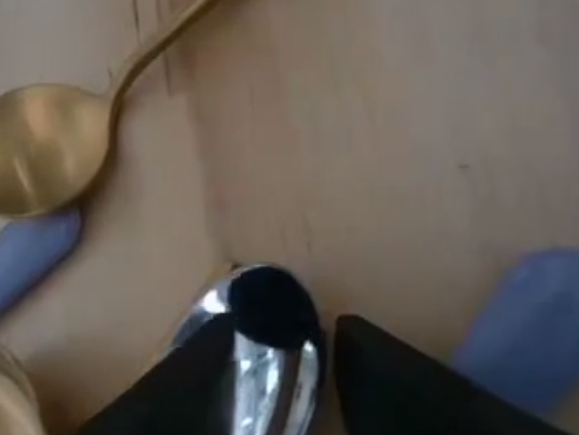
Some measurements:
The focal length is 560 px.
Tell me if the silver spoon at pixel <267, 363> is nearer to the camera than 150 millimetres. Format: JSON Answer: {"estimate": true}
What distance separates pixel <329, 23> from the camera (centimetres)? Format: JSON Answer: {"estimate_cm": 12.4}
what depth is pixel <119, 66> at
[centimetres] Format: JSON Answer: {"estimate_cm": 14.2}
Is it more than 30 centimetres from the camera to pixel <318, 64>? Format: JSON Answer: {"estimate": false}
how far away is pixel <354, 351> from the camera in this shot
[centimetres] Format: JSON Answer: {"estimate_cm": 9.2}
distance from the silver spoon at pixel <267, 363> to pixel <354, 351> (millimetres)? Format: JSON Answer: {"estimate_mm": 16}
